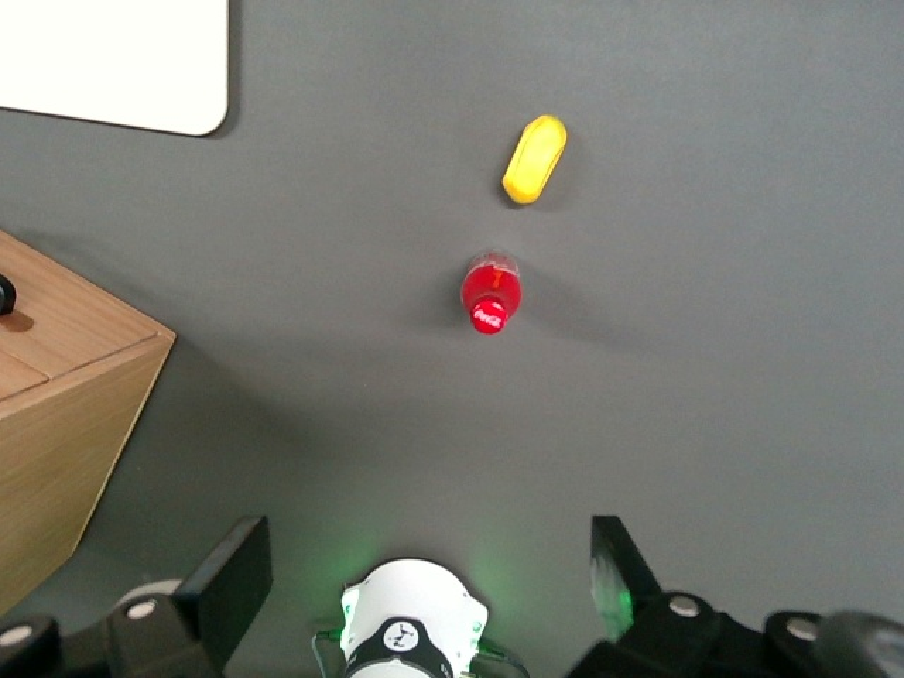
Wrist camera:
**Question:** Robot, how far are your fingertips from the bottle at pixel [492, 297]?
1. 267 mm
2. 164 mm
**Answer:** 1. 267 mm

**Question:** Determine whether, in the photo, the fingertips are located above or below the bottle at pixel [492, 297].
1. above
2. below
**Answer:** 2. below

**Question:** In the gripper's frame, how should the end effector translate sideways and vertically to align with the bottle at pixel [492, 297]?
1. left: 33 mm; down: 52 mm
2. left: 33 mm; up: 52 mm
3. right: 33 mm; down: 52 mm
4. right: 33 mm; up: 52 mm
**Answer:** 4. right: 33 mm; up: 52 mm

